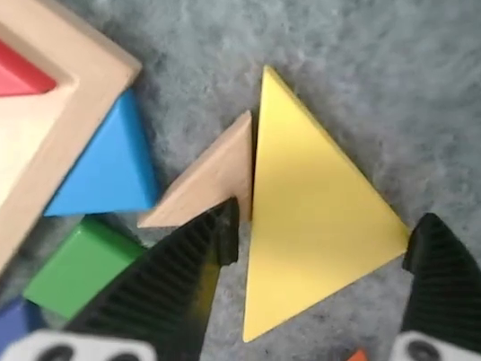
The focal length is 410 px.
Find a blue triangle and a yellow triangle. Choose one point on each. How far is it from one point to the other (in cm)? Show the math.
Blue triangle: at (105, 166), depth ~ 11.2 cm
Yellow triangle: at (308, 175), depth ~ 10.6 cm
Gap across the image ~ 5.5 cm
Depth gap = 11.2 - 10.6 = 0.6 cm
Total distance = sqrt(gap across the image**2 + depth gap**2) = sqrt(5.5**2 + 0.6**2) = 5.5 cm
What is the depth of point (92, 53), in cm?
9.8
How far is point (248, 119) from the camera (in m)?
0.10
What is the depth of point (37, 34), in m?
0.10
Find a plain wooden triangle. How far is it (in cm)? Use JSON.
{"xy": [208, 184], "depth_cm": 11.3}
